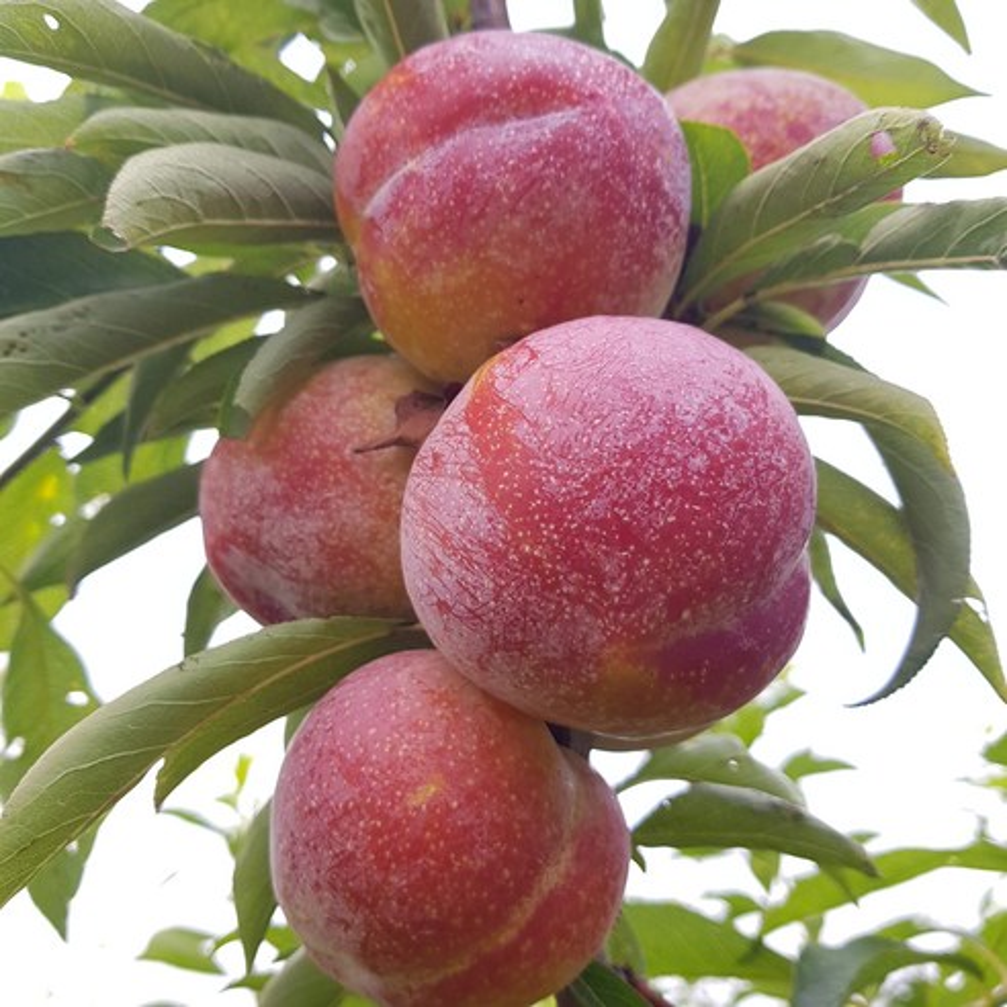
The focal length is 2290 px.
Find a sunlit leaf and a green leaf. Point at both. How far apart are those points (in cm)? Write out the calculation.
Sunlit leaf: pixel (811, 195), depth ≈ 36.4 cm
Green leaf: pixel (909, 477), depth ≈ 38.2 cm
Difference in the image plane ≈ 4.8 cm
Depth difference = 38.2 - 36.4 = 1.8 cm
Total distance = sqrt(difference in the image plane^2 + depth difference^2) = sqrt(4.8^2 + 1.8^2) = 5.1 cm
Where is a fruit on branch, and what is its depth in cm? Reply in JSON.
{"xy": [613, 527], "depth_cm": 32.3}
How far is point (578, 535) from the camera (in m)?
0.324
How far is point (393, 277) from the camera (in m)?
0.365
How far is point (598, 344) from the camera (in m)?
0.337
